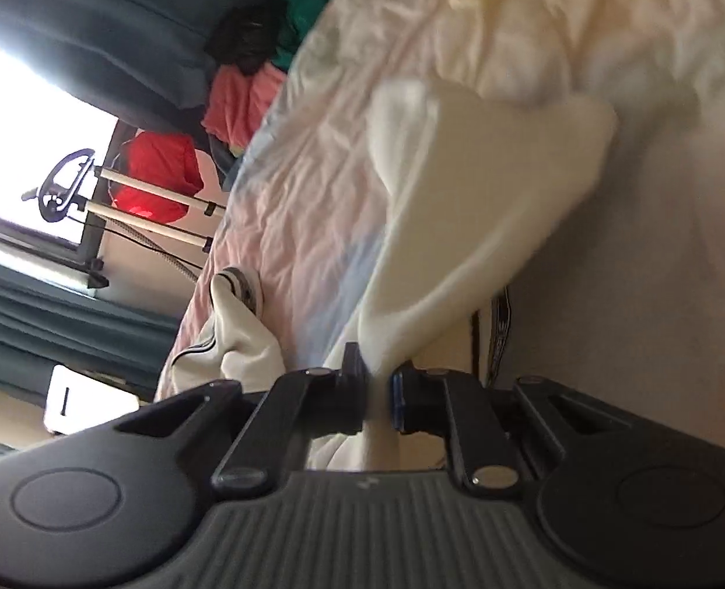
Which sits further from the lens, point (x=181, y=160) or point (x=141, y=491)? -> Point (x=181, y=160).
Which sits further from the lens, point (x=505, y=498) or point (x=659, y=234)? -> Point (x=659, y=234).
Which sits further from the lens, point (x=272, y=476) or point (x=25, y=320)? -> Point (x=25, y=320).
Find the depth of point (x=501, y=368). -> 8.8 inches.
